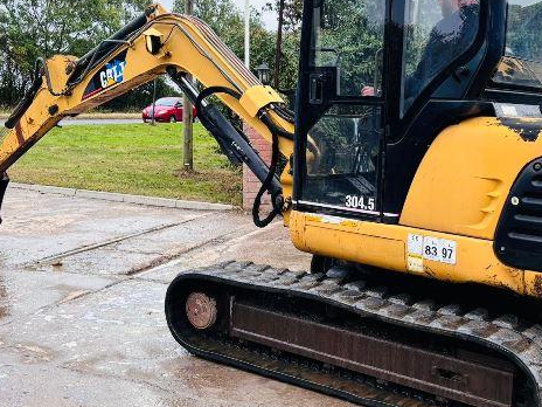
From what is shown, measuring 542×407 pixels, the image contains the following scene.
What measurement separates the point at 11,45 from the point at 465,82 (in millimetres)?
46899

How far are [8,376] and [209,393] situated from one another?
129cm

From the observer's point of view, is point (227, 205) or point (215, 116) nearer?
point (215, 116)

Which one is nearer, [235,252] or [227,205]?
[235,252]

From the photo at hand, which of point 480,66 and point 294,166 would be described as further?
point 294,166

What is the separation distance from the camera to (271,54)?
20476 millimetres

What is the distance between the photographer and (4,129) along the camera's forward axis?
27.4ft

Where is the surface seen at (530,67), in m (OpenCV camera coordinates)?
(1.56, -0.82, 4.32)

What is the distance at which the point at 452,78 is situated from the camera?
402 centimetres

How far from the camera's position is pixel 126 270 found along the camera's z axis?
7.69 meters

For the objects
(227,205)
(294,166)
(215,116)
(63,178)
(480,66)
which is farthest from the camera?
(63,178)

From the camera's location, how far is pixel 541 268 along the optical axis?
3.67 m

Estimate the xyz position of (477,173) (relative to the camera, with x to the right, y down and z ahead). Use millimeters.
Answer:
(1098, -158, 3873)

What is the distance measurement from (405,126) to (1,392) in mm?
2834

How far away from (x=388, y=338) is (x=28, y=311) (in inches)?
128

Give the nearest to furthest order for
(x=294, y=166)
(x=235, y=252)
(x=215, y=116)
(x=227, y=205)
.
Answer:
1. (x=294, y=166)
2. (x=215, y=116)
3. (x=235, y=252)
4. (x=227, y=205)

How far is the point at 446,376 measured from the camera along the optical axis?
13.3 ft

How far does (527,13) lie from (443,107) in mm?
785

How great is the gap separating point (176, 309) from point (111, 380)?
727mm

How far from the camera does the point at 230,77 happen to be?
5738 millimetres

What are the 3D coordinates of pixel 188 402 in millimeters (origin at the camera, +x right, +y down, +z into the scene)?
(-472, 1155, 4412)

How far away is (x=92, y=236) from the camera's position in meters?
9.35

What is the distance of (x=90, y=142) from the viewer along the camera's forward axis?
2161cm
